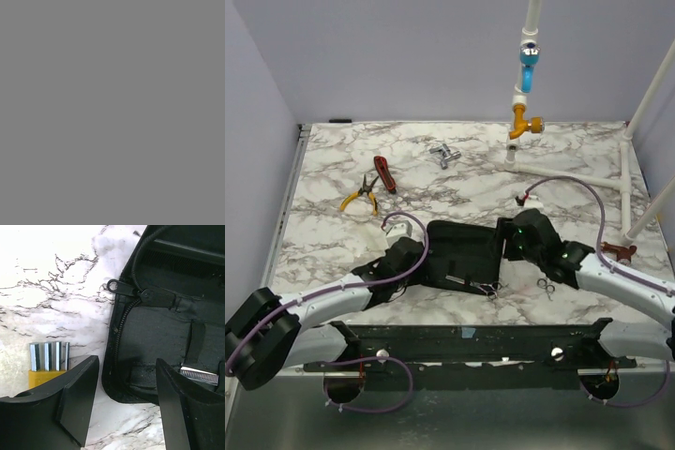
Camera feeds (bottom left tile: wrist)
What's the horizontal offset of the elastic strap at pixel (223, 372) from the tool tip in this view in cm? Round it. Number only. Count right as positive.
10
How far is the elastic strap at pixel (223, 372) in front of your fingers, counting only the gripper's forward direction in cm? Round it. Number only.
2
